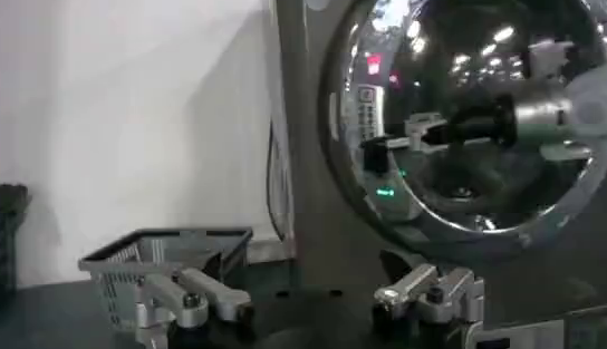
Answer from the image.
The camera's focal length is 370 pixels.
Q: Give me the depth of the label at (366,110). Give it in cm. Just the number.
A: 61.7
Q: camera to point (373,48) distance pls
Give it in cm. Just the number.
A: 60.1
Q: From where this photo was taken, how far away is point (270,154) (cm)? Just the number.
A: 127.4
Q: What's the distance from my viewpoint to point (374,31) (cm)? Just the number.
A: 59.7
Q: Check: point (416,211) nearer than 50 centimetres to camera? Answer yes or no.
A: No
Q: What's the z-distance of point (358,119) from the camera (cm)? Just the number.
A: 62.1
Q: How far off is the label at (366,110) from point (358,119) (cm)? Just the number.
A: 1.9
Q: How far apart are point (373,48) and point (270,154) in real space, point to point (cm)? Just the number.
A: 72.3
